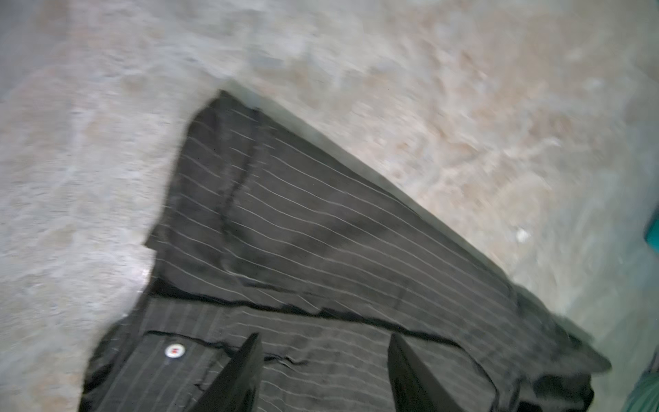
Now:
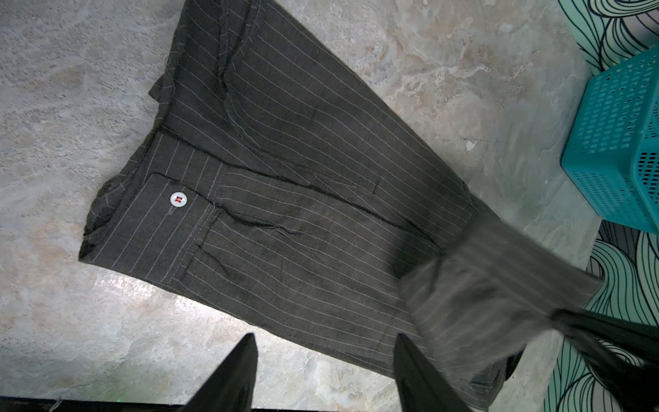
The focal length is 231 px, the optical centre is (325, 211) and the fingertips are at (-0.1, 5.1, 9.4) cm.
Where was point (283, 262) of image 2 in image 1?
[286, 395]
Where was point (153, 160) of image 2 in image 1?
[146, 321]
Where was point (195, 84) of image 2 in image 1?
[194, 227]
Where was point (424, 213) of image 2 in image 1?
[455, 320]
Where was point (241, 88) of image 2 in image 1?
[246, 221]
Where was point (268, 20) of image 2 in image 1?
[277, 154]
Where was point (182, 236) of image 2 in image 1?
[180, 381]
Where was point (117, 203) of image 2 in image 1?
[111, 363]
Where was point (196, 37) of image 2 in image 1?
[194, 176]
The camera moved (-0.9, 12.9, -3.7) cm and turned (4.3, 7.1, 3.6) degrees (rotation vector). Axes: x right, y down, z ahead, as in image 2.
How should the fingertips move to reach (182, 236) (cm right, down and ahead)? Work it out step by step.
In image 1: (180, 381)
Lens distortion: small
Without the rotation = (180, 381) rotated by (-4.3, -7.1, -3.6) degrees = (138, 439)
Parallax in y = 439 - 236 = 203 px
Pixels from centre = 439 - 211 = 228 px
Depth = (focal length · move down - pixels from centre · move ahead) / parallax = (231 · 12.9 - 228 · (-3.7)) / 203 = (2979.9 - (-843.6)) / 203 = 3823.5 / 203 = 18.8 cm
Right of the camera = (x - centre x) · depth / focal length = (182 - 325) · 18.8 / 231 = -11.6 cm
Down from the camera = (y - centre y) · depth / focal length = (236 - 211) · 18.8 / 231 = 2.0 cm
Offset = (right, down, depth) - fingertips = (-11.6, 2.0, 18.8) - (-0.1, 5.1, 9.4) = (-11.5, -3.1, 9.4) cm
Would the fingertips close on that exact spot? no
